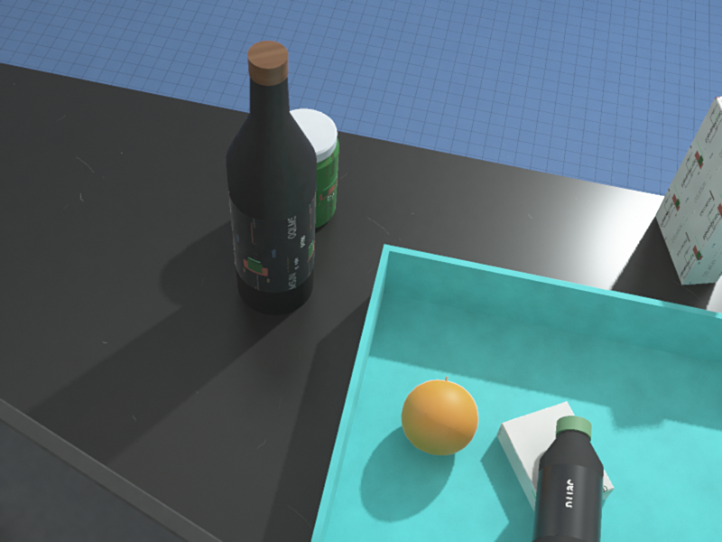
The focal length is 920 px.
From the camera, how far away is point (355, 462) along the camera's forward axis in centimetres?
81.8

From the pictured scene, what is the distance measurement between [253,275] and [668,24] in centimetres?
166.8

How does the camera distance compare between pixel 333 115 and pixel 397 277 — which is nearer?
pixel 397 277

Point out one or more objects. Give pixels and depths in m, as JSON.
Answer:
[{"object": "bottle", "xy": [272, 191], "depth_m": 0.751}]

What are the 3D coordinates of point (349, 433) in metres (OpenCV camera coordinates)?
(-0.010, 0.145, 0.826)

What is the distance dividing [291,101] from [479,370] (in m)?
1.208

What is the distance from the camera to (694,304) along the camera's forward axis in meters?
0.940

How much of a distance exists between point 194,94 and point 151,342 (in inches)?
46.49

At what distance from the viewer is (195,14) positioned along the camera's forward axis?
2107mm

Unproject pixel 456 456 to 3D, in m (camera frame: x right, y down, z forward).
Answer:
(0.085, 0.166, 0.827)

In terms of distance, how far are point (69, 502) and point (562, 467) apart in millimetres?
437

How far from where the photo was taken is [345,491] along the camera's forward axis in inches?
31.57

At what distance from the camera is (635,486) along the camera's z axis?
82.0 cm

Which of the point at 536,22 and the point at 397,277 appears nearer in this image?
the point at 397,277

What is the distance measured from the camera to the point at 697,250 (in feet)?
3.001

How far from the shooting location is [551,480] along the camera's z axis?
74.2 cm

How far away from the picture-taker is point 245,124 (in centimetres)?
73.8

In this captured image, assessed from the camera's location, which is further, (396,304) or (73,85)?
(73,85)
